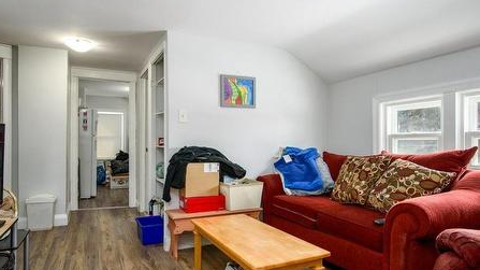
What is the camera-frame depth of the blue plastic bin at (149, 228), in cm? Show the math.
Edges: (149, 215), (149, 245)
Actual size parallel to the image plane ≈ 30.5 cm
Apparent size = 245 - 215 = 30 px
Focal length ≈ 280 px
Depth = focal length × actual size / apparent size = 280 × 30.5 / 30 = 284.7 cm
